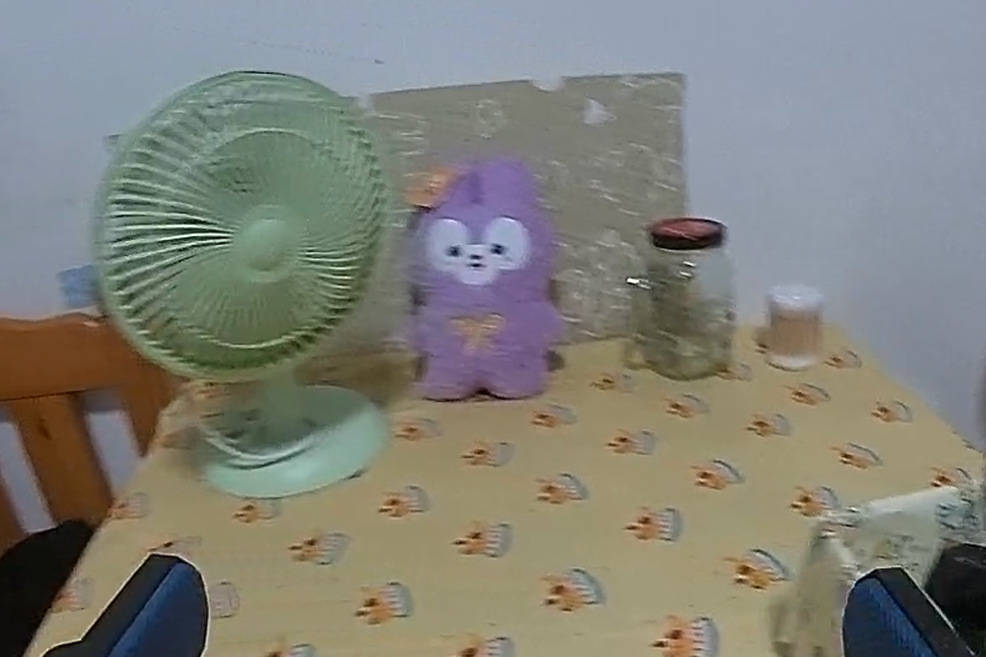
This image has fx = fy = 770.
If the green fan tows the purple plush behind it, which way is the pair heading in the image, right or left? left
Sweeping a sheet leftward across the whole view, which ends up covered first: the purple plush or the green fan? the purple plush
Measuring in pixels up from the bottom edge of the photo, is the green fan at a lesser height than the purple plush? no
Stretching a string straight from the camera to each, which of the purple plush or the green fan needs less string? the green fan
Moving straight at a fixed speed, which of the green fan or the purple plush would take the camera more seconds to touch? the purple plush
